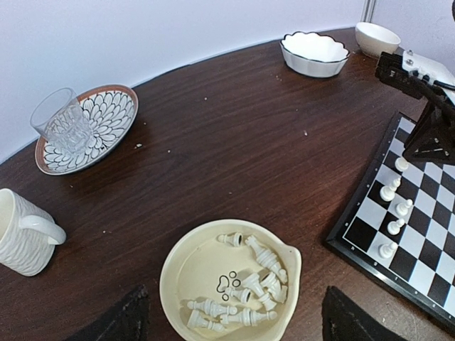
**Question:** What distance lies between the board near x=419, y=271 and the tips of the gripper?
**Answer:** 23.8 cm from the fingertips.

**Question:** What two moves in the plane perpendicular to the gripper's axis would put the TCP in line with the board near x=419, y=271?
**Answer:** In the gripper frame, pointing the fingers straight at the board near x=419, y=271 calls for a shift of 20.6 cm to the right and 9.1 cm down.

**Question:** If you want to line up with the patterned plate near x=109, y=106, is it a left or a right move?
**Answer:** Left!

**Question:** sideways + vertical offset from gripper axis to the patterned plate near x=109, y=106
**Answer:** The alignment correction needed for the patterned plate near x=109, y=106 in the tool frame is 23.6 cm to the left and 4.6 cm up.

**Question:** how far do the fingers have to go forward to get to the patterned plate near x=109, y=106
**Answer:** 34.6 cm.

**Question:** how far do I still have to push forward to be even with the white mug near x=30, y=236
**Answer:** Close to 10.0 cm.

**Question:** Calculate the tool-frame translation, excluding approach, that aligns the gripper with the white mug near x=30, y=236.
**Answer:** To center the white mug near x=30, y=236 on the tool axis, the gripper moves 25.1 cm to the left and 6.7 cm down.

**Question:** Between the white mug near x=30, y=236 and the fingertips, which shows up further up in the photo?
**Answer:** In the photo, the white mug near x=30, y=236 appears further up.

